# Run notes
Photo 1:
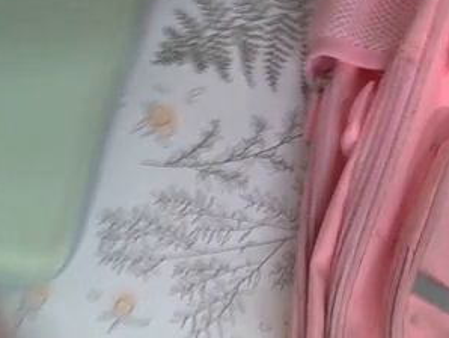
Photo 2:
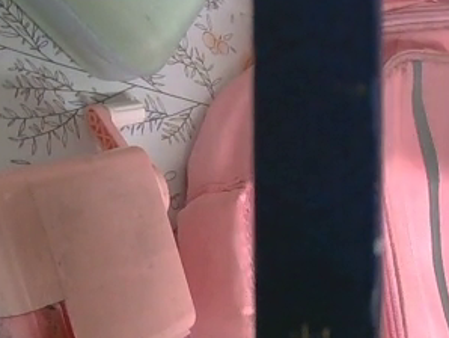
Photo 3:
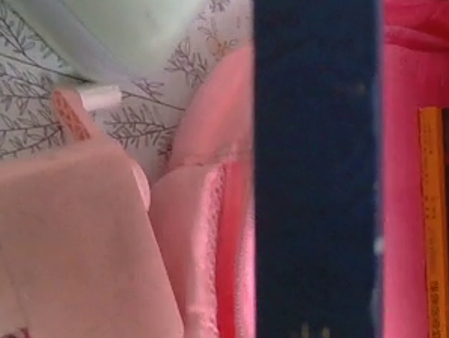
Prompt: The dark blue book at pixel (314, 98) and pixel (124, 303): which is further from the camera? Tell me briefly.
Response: Pixel (124, 303), by depth.

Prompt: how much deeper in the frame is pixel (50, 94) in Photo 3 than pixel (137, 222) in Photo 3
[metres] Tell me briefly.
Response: 0.047 meters, approximately.

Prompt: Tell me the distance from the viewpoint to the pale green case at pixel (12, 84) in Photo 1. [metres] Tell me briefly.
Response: Estimated at 0.247 meters.

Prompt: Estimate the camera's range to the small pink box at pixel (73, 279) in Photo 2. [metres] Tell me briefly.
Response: About 0.203 meters from the camera.

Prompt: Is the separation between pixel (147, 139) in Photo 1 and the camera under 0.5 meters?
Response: yes

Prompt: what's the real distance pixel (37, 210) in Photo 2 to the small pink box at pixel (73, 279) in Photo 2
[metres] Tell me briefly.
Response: My estimate is 0.026 meters.

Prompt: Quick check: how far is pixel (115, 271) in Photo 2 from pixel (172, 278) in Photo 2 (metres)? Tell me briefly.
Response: About 0.024 meters.

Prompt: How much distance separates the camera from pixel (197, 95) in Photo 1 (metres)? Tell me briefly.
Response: Close to 0.310 meters.

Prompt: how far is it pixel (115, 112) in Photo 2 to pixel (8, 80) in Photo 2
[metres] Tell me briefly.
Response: Roughly 0.047 meters in a straight line.

